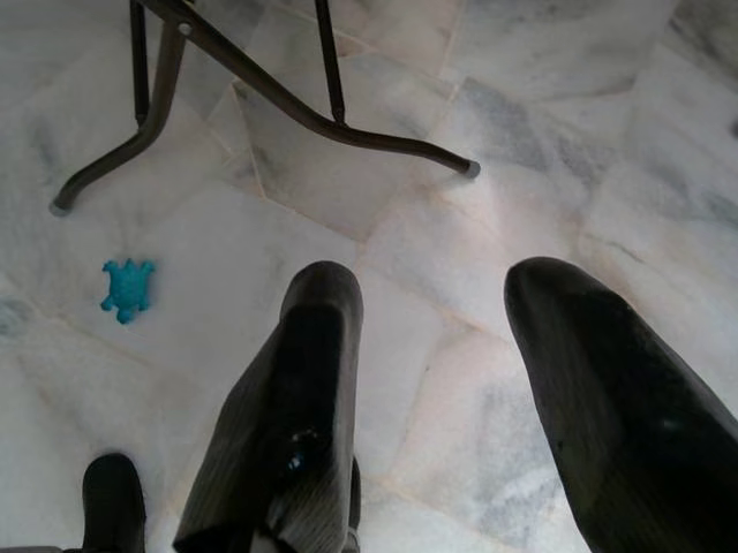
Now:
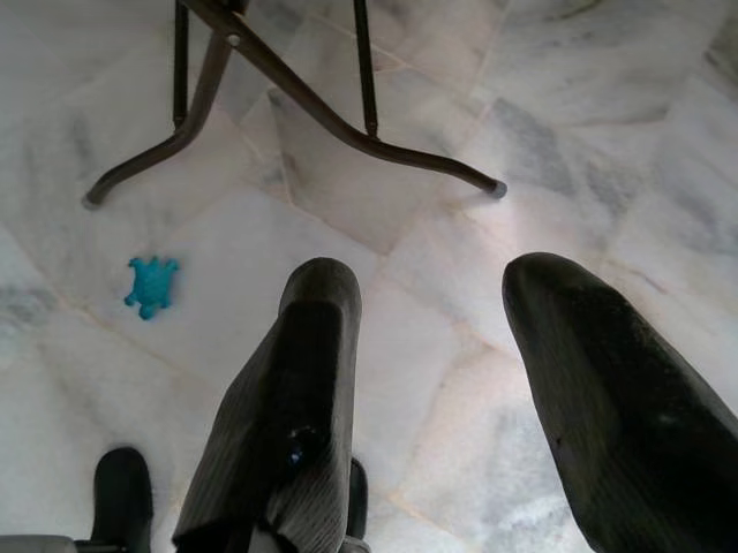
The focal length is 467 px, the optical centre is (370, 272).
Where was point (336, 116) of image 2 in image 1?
[300, 104]
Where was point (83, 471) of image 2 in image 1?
[71, 480]
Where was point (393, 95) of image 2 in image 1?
[361, 80]
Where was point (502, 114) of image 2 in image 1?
[471, 94]
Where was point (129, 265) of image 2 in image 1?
[103, 270]
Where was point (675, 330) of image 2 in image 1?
[653, 297]
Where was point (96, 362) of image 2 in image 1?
[76, 370]
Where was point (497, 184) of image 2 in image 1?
[470, 164]
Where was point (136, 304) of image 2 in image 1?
[113, 309]
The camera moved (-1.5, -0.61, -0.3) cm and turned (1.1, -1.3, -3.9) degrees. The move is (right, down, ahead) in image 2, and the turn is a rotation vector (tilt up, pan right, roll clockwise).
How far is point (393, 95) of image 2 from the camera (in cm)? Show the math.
Match in image 1: (361, 80)
Lens distortion: small
With the camera's turn undone = (361, 80) rotated by (-1.1, 1.3, 3.9) degrees = (384, 91)
Shift in x = 384 - 393 = -9 px, too small to triangulate
Estimated depth: about 78.7 cm
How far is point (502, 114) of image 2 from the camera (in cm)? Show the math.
Match in image 1: (471, 94)
Lens distortion: small
With the camera's turn undone = (471, 94) rotated by (-1.1, 1.3, 3.9) degrees = (493, 111)
Shift in x = 493 - 502 = -9 px, too small to triangulate
Estimated depth: about 78.5 cm
